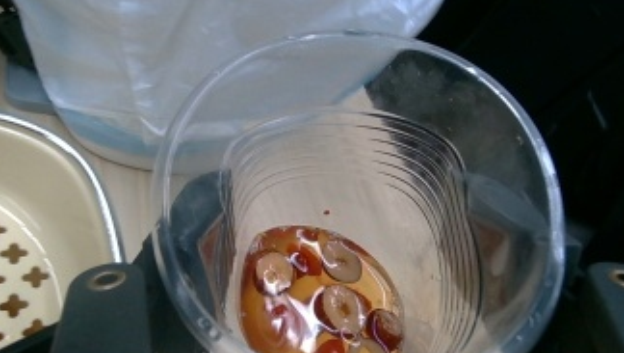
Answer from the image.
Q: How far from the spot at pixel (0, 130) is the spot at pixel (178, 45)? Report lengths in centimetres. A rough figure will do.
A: 10 centimetres
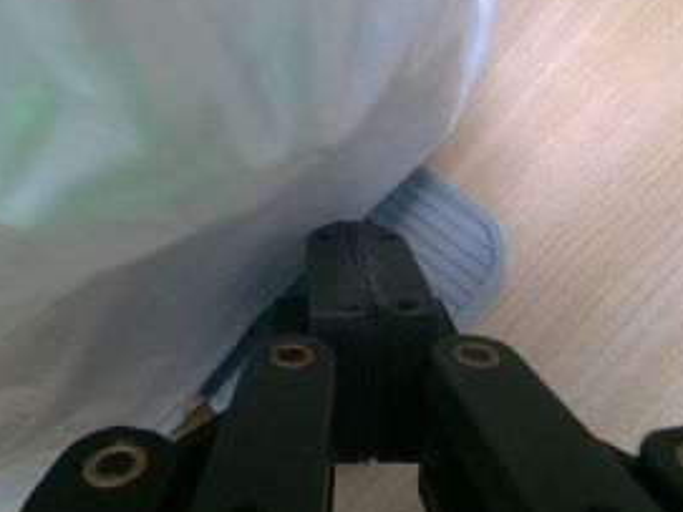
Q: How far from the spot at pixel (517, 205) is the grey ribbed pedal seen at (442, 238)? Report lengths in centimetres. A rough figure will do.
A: 2 centimetres
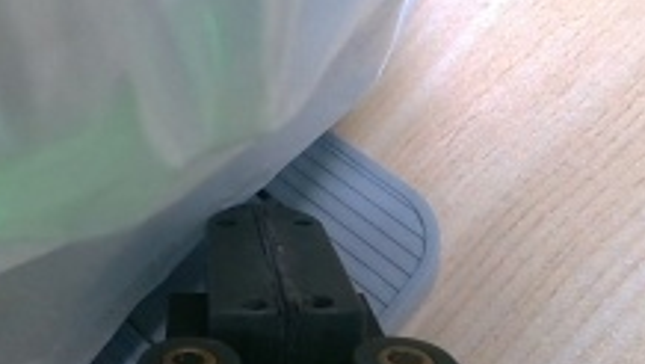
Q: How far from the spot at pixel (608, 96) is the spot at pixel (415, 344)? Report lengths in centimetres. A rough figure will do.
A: 8 centimetres
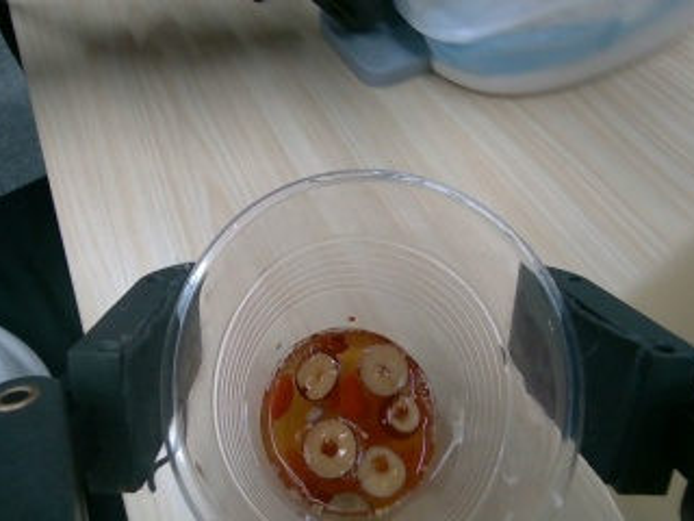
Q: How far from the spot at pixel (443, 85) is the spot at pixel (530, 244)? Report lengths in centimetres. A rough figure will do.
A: 10 centimetres
